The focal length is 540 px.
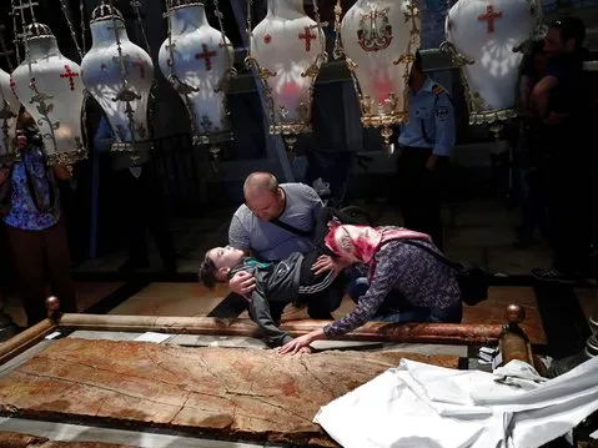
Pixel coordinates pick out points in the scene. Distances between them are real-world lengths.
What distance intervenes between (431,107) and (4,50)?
3364 millimetres

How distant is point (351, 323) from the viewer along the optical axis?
9.72 feet

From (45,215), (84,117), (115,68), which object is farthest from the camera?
(45,215)

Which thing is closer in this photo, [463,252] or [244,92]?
[463,252]

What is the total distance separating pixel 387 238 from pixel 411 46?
1.41m

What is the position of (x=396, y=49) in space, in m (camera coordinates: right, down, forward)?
(0.31, -0.56, 1.77)

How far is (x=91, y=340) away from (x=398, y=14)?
265 centimetres

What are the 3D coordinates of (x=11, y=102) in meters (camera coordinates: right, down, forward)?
(-1.29, -0.54, 2.42)

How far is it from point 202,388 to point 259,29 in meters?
1.68

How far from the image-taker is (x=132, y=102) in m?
2.04

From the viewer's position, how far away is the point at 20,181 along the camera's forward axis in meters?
4.26

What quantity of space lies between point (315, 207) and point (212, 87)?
2001 mm

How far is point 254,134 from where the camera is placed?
9.36 meters

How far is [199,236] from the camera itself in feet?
27.4

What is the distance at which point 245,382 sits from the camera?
8.64 feet

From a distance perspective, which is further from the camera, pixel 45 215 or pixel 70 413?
pixel 45 215

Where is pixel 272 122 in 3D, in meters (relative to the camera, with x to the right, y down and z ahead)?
(-0.10, -0.37, 1.99)

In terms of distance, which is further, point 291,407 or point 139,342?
point 139,342

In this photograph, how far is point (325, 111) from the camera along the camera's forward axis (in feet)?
28.6

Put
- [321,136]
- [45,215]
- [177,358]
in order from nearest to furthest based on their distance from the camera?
[177,358] < [45,215] < [321,136]

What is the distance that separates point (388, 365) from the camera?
2661 millimetres

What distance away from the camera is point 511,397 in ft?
6.81

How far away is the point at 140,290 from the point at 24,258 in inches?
78.0
